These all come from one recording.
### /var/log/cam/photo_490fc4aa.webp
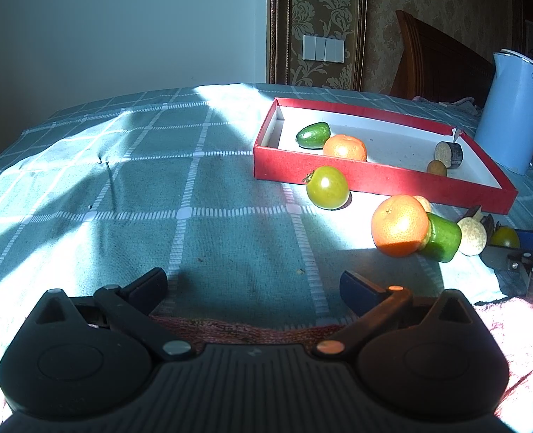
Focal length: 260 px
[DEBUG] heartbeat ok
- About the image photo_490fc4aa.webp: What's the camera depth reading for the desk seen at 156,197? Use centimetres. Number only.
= 22.0
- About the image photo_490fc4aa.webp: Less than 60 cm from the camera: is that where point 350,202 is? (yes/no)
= Yes.
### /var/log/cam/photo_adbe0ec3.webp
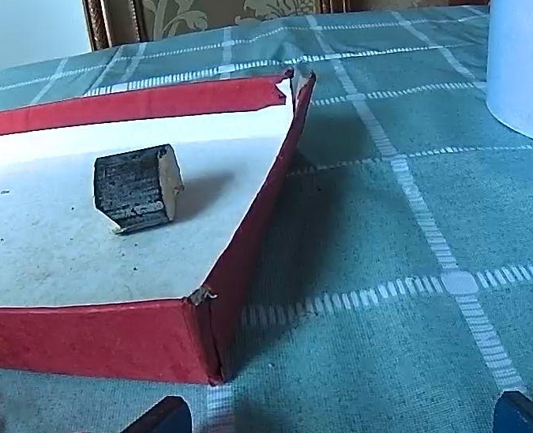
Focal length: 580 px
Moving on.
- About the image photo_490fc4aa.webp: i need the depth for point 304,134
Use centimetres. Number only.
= 28.2
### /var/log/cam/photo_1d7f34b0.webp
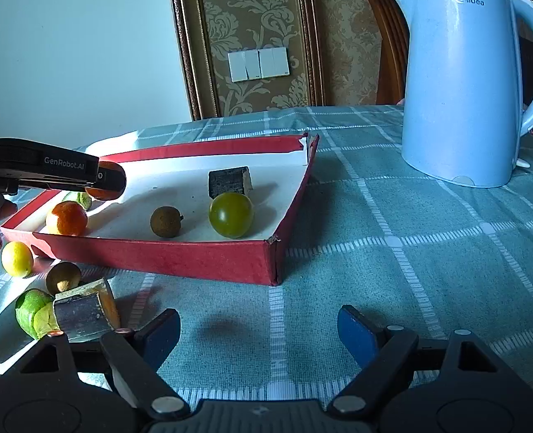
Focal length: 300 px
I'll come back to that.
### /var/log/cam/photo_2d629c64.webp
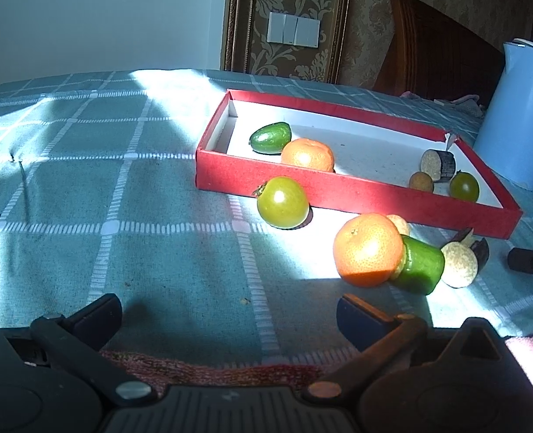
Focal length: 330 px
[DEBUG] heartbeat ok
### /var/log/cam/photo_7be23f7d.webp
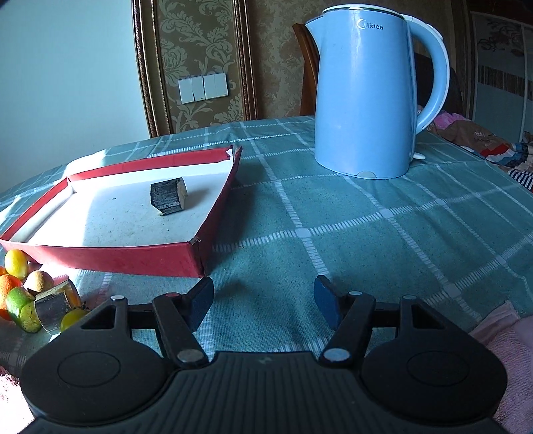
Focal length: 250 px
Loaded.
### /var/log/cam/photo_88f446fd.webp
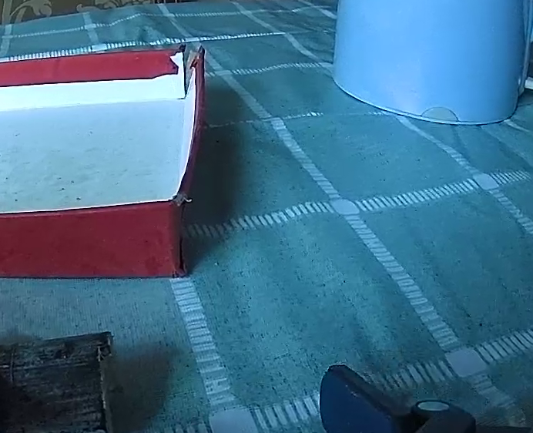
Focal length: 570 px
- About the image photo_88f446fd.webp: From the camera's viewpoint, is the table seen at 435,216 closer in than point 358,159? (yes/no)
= Yes.
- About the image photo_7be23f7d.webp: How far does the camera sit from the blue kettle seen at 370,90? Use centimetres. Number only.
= 25.1
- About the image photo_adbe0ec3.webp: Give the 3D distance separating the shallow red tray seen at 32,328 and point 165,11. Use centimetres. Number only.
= 76.1
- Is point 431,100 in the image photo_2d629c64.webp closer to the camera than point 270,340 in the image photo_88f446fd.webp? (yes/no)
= No.
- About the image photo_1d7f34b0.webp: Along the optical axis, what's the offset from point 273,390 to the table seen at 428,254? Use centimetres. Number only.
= 6.8
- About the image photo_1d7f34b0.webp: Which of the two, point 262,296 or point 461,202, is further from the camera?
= point 461,202
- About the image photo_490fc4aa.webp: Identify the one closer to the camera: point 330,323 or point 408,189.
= point 330,323
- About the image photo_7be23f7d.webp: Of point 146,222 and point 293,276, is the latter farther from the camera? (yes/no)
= No.
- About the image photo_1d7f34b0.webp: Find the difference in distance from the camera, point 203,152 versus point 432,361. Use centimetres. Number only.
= 27.8
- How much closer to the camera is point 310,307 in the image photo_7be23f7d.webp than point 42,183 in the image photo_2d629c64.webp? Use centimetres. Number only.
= 7.0
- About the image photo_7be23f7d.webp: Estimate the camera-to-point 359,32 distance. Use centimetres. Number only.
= 21.4
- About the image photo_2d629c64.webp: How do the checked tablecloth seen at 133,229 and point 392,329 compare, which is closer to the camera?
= point 392,329
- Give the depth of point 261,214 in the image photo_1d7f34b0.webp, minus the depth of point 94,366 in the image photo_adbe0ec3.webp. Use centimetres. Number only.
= 7.8
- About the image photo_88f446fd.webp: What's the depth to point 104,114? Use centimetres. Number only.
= 35.0
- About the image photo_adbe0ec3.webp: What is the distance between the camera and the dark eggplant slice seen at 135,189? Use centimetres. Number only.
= 24.7
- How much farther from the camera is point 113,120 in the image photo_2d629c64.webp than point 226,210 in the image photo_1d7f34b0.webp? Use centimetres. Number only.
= 12.6
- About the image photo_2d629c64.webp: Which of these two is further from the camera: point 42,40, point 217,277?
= point 42,40
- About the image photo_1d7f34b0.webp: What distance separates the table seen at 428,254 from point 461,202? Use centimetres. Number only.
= 9.4
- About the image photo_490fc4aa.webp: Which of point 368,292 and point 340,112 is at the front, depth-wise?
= point 368,292
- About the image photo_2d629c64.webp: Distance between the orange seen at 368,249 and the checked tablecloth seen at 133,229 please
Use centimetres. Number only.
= 14.5
